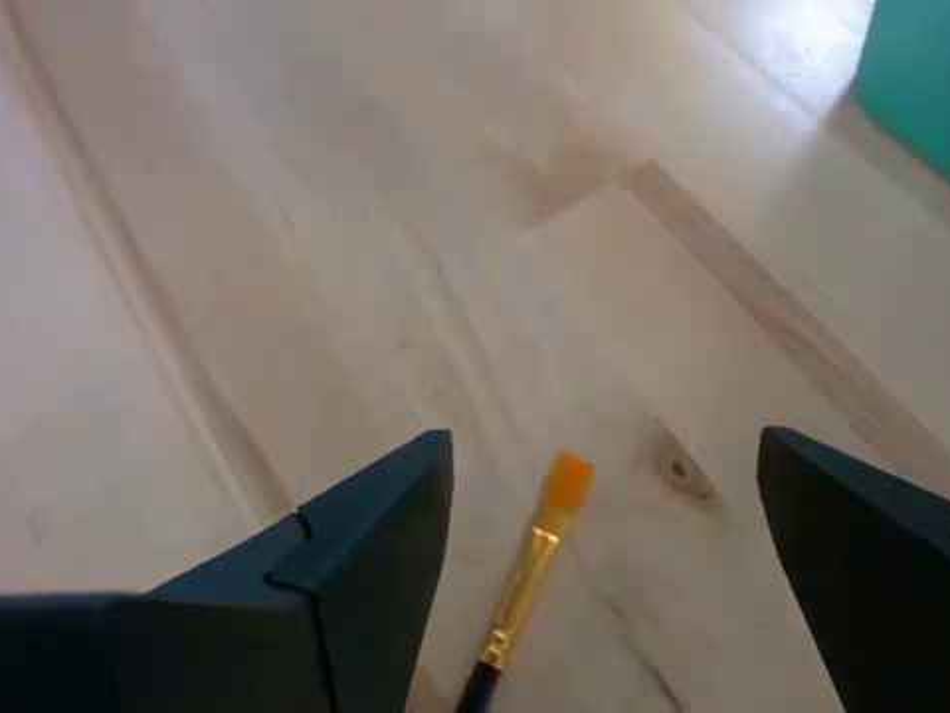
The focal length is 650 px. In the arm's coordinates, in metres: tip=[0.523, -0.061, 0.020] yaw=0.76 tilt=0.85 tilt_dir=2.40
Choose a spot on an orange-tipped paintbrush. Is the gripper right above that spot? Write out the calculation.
Orange-tipped paintbrush: at (529, 565)
Spot straight below the gripper: (621, 496)
Error right in the image ≈ -0.018 m
Error up in the image ≈ -0.013 m
Image right, in the arm's axes = (cos(yaw), sin(yaw)) = (cos(0.76), sin(0.76)) = (0.725, 0.689)
Image up, in the arm's axes = (-sin(yaw), cos(yaw)) = (-0.689, 0.725)
Move = error right * image right + error up * image up = -0.018 * (0.725, 0.689) + (-0.013) * (-0.689, 0.725) = (-0.004, -0.022) m
Goal = tip + move = (0.523, -0.061) + (-0.004, -0.022) = (0.519, -0.083) m
Length of the move = sqrt((-0.004)^2 + (-0.022)^2) = 0.022 m
Lined up (within 0.02 m)? 0.022 >= 0.02, so no
